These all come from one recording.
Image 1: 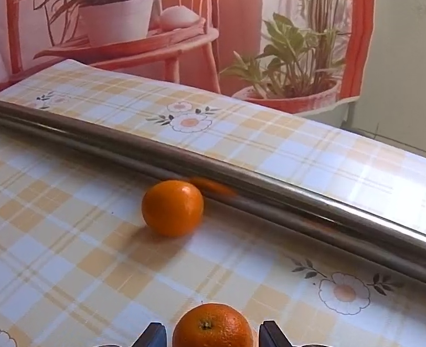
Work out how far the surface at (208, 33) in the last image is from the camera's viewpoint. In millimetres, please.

approx. 802 mm

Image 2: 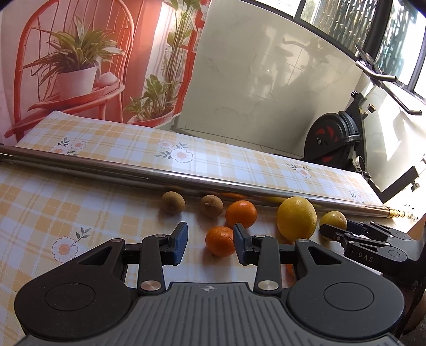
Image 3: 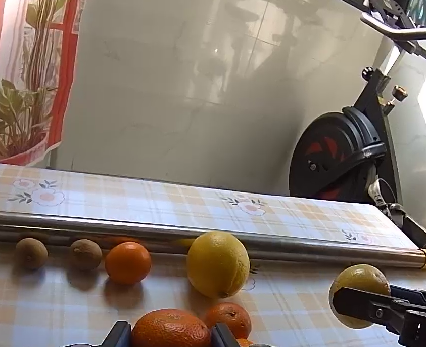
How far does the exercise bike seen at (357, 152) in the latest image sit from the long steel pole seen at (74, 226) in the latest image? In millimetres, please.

approx. 1088 mm

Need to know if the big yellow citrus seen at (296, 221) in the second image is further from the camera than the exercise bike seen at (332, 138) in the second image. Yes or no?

no

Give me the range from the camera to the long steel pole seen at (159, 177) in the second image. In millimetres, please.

approx. 241 mm

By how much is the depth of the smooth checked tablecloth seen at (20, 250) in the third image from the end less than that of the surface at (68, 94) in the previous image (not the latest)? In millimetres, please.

175 mm

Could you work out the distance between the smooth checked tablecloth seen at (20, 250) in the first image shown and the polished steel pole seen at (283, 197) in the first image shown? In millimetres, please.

approx. 181 mm

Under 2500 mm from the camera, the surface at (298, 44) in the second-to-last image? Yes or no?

yes

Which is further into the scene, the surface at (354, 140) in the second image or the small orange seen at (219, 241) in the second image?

the surface at (354, 140) in the second image

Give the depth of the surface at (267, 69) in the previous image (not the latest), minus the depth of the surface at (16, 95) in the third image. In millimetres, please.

244 mm

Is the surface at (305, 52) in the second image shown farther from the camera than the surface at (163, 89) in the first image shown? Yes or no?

yes

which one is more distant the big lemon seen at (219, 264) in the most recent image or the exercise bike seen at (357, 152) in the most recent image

the exercise bike

